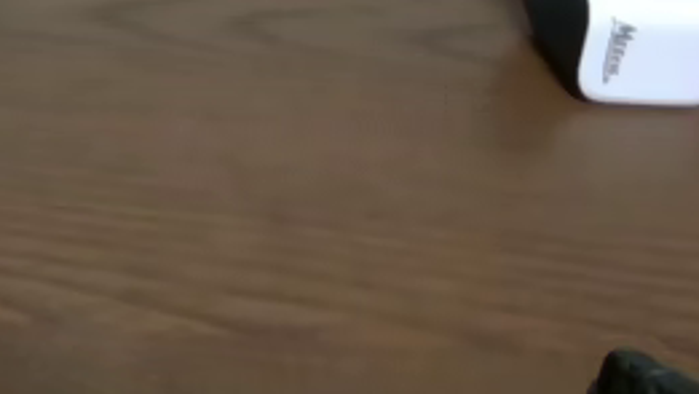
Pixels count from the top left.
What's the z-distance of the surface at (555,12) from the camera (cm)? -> Approx. 52.6 cm
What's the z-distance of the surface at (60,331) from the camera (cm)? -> Approx. 31.4 cm
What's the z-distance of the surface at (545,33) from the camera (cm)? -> Approx. 54.9 cm
